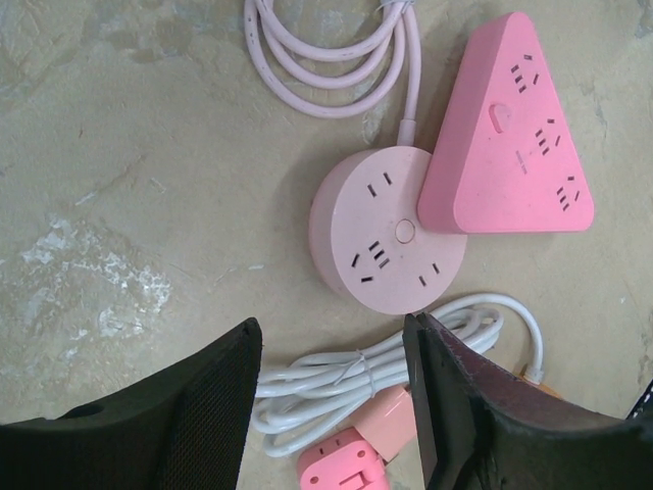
<question>Would a gripper moving from the triangular strip located at [511, 133] to the round socket located at [388, 230] need to go rightward in the frame?</question>
<answer>no</answer>
<question>To shift a zoomed-in viewing window from the round socket located at [388, 230] over to the triangular strip located at [511, 133], would the window move left or right?</question>
<answer>right</answer>
<question>Viewed upside down, would the triangular strip located at [511, 133] look lower in the photo than the round socket located at [388, 230]?</question>
<answer>yes</answer>
